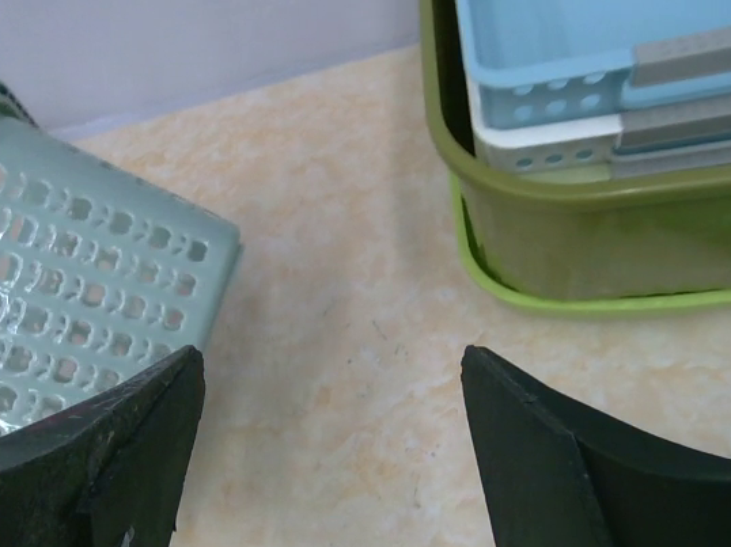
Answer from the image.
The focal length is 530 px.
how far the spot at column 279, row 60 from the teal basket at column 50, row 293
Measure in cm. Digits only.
47.2
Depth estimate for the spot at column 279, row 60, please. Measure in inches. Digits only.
26.4
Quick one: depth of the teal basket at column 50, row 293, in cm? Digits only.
29.9
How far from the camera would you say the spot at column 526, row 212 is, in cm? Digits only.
27.3
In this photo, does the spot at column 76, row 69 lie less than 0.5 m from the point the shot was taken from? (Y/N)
N
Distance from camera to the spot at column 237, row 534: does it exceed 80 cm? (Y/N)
N
